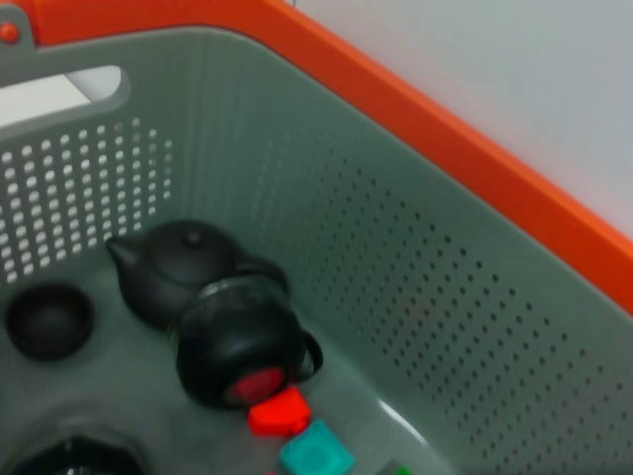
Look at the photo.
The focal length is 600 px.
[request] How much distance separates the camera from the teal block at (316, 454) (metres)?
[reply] Roughly 0.355 metres from the viewpoint.
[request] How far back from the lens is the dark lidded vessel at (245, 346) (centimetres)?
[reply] 31.7 centimetres, roughly.
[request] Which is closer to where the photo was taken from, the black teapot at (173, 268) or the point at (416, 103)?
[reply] That would be the point at (416, 103).
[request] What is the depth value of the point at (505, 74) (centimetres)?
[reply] That's 27.7 centimetres.
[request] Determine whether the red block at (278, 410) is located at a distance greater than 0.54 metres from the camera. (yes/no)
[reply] No
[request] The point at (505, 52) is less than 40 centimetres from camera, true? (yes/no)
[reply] Yes
